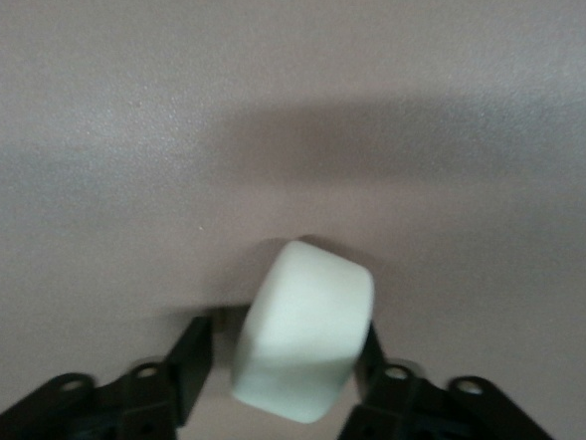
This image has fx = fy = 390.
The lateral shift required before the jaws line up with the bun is 10 millimetres to the right.
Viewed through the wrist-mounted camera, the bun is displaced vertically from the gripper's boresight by 26 millimetres up.
